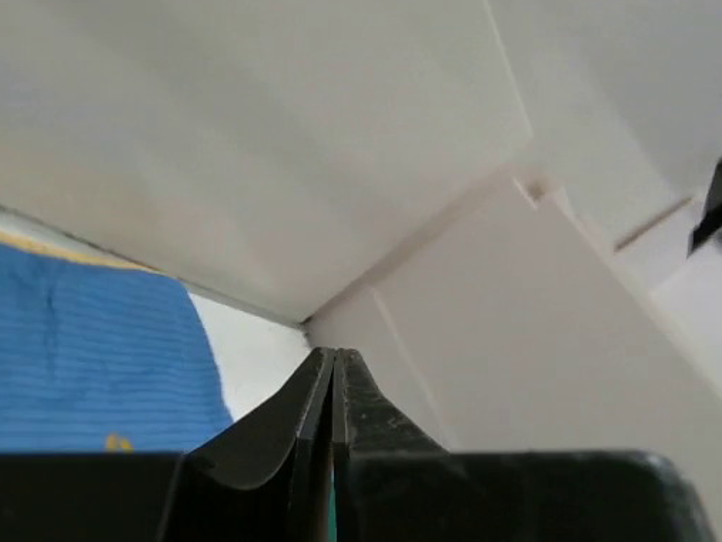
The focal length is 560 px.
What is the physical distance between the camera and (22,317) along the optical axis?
495 millimetres

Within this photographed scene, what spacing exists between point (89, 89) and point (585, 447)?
0.803 m

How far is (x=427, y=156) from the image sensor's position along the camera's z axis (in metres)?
0.890

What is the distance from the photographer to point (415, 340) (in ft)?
3.341

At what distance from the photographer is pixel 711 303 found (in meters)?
2.020

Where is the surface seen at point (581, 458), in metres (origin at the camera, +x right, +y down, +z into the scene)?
(0.013, 0.011, 0.034)

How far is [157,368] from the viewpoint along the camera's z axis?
0.604 meters

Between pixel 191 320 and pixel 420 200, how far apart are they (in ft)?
1.529

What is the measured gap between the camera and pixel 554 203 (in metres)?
0.959

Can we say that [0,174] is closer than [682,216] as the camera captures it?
Yes

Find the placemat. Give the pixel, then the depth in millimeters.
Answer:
(39, 360), 487 millimeters

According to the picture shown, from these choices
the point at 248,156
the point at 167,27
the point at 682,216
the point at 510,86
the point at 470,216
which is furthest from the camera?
the point at 682,216

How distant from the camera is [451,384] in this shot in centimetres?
96.2

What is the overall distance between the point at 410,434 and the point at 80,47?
1.841ft

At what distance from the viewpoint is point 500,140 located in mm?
948

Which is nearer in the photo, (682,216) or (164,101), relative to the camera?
(164,101)

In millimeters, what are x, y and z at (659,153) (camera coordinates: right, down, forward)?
(700, -275, 1319)

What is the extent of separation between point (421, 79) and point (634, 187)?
2.923ft
